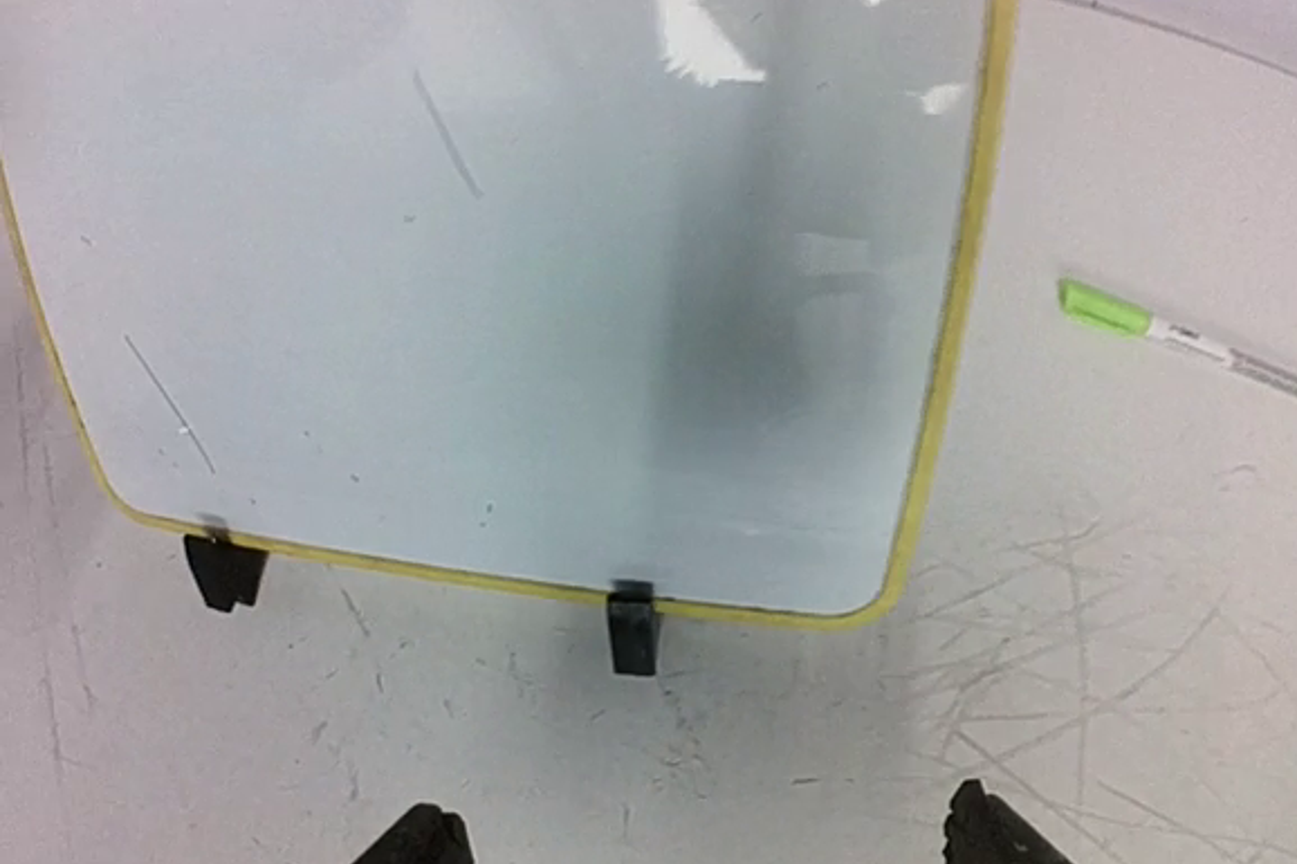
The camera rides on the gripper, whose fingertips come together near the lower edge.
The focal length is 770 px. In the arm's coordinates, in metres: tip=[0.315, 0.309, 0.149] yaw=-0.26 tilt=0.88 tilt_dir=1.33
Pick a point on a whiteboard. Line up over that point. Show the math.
Whiteboard: pixel (510, 252)
Spot straight below the gripper: (722, 804)
Offset right in the image ≈ -0.048 m
Offset up in the image ≈ 0.124 m
Image right, in the arm's axes = (cos(yaw), sin(yaw)) = (cos(-0.26), sin(-0.26)) = (0.966, -0.257)
Image up, in the arm's axes = (-sin(yaw), cos(yaw)) = (0.257, 0.966)
Move = offset right × image right + offset up × image up = -0.048 × (0.966, -0.257) + 0.124 × (0.257, 0.966) = (-0.014, 0.132) m
Target = tip + move = (0.315, 0.309) + (-0.014, 0.132) = (0.301, 0.441) m
Distance to move = √((-0.014)² + 0.132²) = 0.133 m
Lined up already (within 0.02 m)? 0.133 ≥ 0.02, so no
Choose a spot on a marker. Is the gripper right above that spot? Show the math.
Marker: pixel (1093, 308)
Spot straight below the gripper: (722, 804)
Offset right in the image ≈ 0.165 m
Offset up in the image ≈ 0.190 m
Image right, in the arm's axes = (cos(yaw), sin(yaw)) = (cos(-0.26), sin(-0.26)) = (0.966, -0.257)
Image up, in the arm's axes = (-sin(yaw), cos(yaw)) = (0.257, 0.966)
Move = offset right × image right + offset up × image up = 0.165 × (0.966, -0.257) + 0.190 × (0.257, 0.966) = (0.208, 0.141) m
Target = tip + move = (0.315, 0.309) + (0.208, 0.141) = (0.523, 0.450) m
Distance to move = √(0.208² + 0.141²) = 0.251 m
Lined up (within 0.02 m)? 0.251 ≥ 0.02, so no
